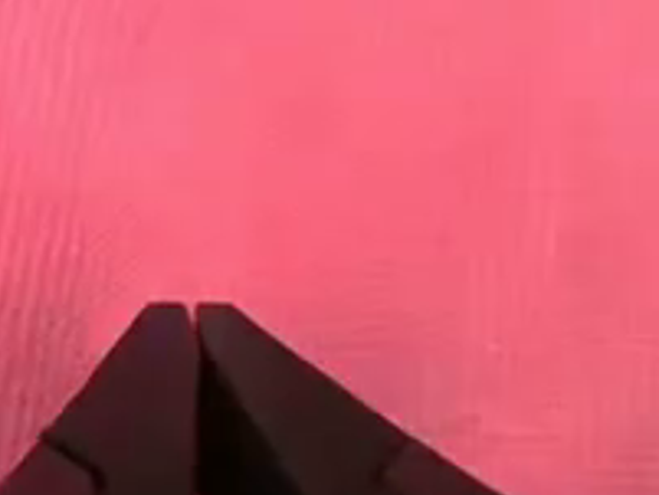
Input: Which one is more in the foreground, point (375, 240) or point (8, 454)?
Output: point (8, 454)
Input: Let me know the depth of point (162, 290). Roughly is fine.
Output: 129 millimetres
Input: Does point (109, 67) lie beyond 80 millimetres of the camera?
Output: yes
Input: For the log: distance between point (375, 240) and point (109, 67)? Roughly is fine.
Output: 40 millimetres
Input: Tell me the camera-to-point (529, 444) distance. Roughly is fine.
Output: 144 millimetres
